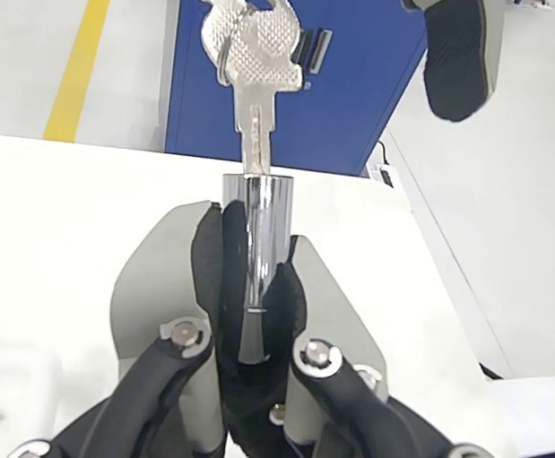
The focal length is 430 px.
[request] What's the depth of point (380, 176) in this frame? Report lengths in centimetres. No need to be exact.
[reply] 163 cm
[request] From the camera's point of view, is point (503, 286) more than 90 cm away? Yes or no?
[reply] Yes
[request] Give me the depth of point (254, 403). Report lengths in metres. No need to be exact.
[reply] 0.11 m
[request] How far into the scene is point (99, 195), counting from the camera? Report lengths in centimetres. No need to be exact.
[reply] 48 cm
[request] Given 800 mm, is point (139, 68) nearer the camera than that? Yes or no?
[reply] No
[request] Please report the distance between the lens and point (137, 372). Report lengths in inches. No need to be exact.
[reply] 3 in
